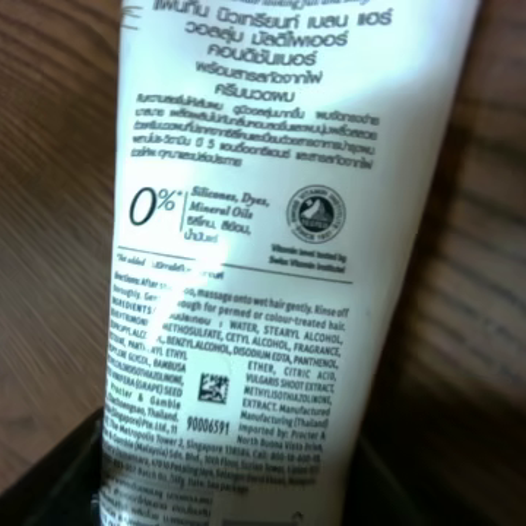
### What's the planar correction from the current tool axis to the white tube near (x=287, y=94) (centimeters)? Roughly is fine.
right: 1 and up: 6

